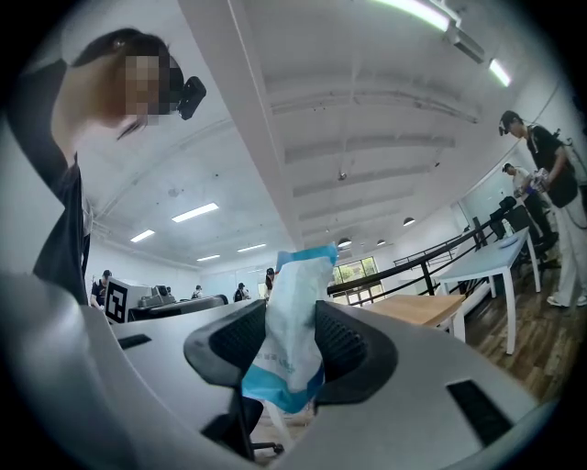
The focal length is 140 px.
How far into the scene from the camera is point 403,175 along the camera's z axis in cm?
403.6

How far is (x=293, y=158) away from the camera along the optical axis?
280.3 centimetres

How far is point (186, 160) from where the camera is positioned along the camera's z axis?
220.0cm

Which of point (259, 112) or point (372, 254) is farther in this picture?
point (372, 254)

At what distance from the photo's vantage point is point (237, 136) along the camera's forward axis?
2.128m

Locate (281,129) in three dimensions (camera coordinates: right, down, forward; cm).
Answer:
(-22.7, -192.2, 222.7)

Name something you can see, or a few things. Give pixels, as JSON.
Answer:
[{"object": "packet", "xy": [293, 322]}]

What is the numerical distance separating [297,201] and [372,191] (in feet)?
9.789

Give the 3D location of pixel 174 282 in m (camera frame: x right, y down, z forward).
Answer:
(-5.380, 2.235, 4.958)

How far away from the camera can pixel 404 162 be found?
11.525ft

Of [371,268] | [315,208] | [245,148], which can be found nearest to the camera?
[245,148]

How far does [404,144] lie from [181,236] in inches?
319.46

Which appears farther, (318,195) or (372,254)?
(372,254)

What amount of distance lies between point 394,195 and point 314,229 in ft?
13.280

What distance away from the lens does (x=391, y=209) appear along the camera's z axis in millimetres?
6224

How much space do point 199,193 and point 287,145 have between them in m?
2.569

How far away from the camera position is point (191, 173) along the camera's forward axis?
2.536 meters

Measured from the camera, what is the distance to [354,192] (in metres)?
4.628
